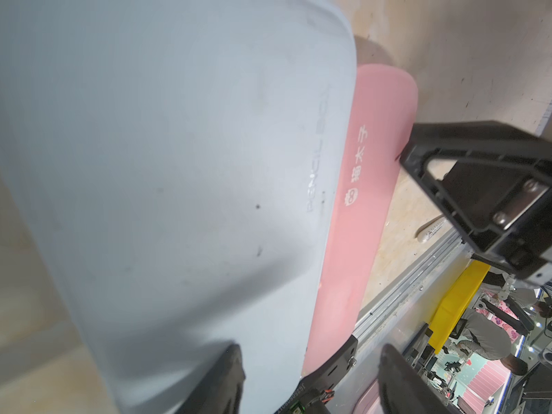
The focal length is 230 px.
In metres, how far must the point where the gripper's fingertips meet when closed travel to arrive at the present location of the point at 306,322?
0.04

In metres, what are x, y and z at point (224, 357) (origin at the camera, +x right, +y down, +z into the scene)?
(-0.018, 0.050, 0.083)

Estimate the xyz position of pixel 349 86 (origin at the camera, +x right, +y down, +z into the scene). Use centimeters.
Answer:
(2.6, -4.0, 8.1)

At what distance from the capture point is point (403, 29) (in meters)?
0.12

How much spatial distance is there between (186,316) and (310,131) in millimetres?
67

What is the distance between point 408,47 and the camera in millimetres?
126

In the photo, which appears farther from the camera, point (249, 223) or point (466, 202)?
point (466, 202)

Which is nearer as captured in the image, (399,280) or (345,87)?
(345,87)

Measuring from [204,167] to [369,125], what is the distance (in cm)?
8.8

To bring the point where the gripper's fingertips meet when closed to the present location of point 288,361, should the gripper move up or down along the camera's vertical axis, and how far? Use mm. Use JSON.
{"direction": "down", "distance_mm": 29}

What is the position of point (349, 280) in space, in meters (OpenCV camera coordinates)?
(0.057, 0.053, 0.170)

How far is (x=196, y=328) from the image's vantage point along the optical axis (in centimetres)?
7.6

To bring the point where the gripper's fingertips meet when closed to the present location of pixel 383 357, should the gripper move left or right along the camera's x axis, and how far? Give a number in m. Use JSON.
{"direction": "right", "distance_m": 0.029}

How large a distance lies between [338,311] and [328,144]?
14.5 cm

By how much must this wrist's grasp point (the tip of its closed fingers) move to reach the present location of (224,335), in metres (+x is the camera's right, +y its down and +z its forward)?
(-0.030, -0.010, -0.006)

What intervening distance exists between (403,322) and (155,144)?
509 millimetres

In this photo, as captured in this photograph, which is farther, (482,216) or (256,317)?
(482,216)

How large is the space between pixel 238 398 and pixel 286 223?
65 millimetres

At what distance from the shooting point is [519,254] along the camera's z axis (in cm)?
11.7

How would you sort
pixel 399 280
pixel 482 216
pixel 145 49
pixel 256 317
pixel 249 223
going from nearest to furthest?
1. pixel 145 49
2. pixel 249 223
3. pixel 256 317
4. pixel 482 216
5. pixel 399 280

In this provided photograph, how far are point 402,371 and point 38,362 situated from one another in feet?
0.39

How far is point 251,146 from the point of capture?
2.71 inches

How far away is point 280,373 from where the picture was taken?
13.6 centimetres

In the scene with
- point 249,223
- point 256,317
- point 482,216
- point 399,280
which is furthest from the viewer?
point 399,280

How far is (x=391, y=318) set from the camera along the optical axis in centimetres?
34.8

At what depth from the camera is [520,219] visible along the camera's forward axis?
111 millimetres

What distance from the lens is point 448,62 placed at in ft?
0.52
